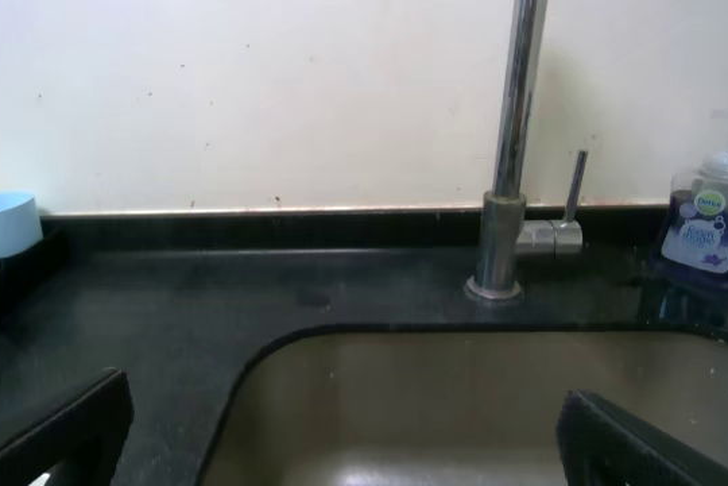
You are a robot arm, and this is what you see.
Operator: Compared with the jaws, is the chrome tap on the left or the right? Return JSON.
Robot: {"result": "right"}
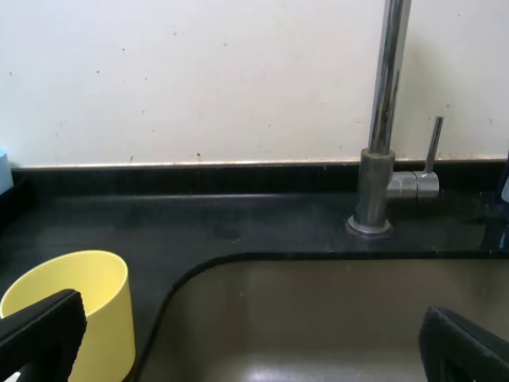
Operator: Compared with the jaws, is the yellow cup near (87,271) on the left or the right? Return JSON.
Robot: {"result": "left"}
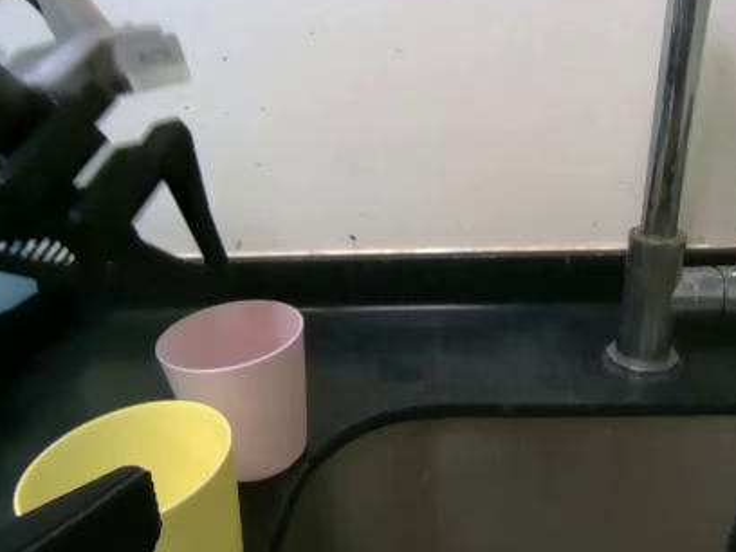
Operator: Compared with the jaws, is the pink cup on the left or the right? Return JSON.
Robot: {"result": "left"}
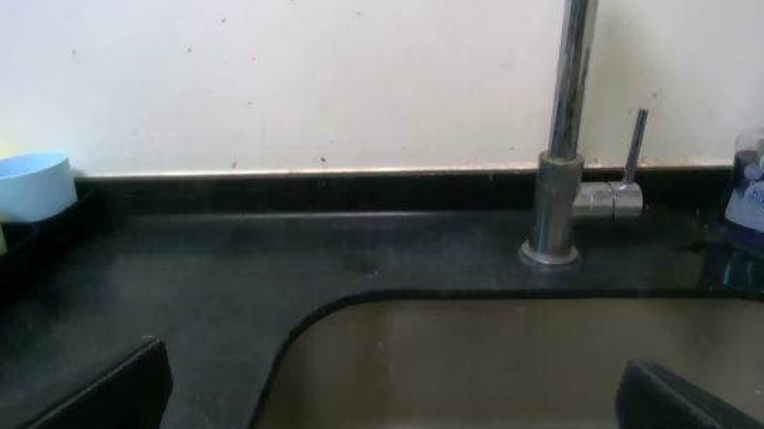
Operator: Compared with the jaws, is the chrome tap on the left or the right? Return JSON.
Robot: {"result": "right"}
